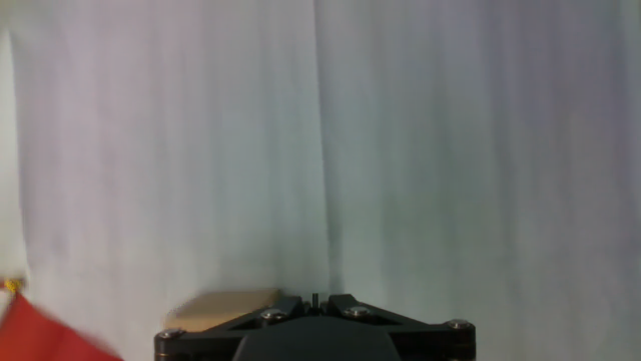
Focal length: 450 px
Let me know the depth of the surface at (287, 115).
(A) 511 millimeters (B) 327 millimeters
B
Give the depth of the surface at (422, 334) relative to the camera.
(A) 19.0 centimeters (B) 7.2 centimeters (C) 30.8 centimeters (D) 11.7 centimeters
D
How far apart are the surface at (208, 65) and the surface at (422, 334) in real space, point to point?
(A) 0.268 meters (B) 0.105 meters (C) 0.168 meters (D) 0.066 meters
A
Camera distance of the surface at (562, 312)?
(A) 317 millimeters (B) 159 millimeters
A
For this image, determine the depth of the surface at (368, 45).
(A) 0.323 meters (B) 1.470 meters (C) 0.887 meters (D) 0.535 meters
A
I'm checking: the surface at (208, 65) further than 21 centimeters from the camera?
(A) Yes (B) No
A
